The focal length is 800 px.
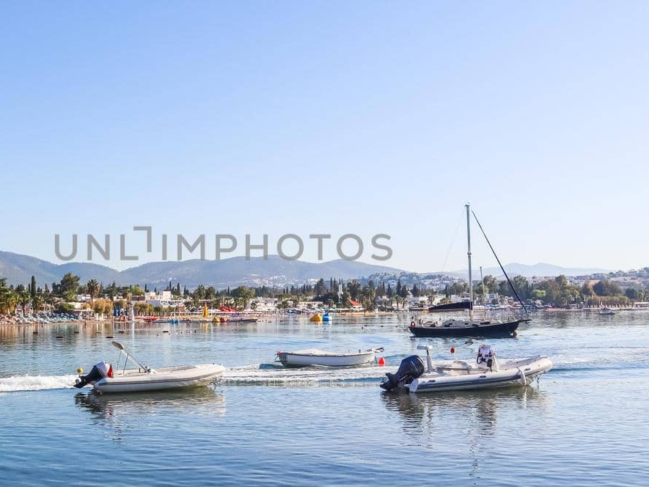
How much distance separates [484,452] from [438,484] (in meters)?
4.87

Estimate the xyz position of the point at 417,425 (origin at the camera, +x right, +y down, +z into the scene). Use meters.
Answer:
(3.41, 6.77, 30.56)

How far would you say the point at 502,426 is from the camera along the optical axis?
101 feet

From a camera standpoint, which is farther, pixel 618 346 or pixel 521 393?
pixel 618 346

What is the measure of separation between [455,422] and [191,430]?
405 inches

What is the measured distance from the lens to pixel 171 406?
34458 millimetres

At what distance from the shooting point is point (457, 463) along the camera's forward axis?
937 inches

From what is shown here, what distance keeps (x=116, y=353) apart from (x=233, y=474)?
50511mm

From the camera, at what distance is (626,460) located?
2425 centimetres

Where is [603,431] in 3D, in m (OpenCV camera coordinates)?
(9.59, 6.55, 29.37)

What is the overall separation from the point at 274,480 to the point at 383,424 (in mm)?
10386

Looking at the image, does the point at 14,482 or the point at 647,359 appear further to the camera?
the point at 647,359

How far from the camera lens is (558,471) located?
22.8 meters

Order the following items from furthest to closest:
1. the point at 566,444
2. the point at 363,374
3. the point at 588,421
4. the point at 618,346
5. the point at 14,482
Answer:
the point at 618,346, the point at 363,374, the point at 588,421, the point at 566,444, the point at 14,482

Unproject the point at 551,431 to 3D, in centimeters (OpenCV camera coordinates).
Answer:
(795, 666, 2961)

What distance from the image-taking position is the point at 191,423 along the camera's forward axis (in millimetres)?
29895

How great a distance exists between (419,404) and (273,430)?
31.2ft

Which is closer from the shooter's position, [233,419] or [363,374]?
[233,419]

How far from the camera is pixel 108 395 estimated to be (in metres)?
36.7

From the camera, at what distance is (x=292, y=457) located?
931 inches

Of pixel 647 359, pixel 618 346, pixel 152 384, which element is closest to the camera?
pixel 152 384

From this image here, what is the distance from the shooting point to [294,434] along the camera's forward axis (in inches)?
1080

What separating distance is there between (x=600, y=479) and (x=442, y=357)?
45075 millimetres
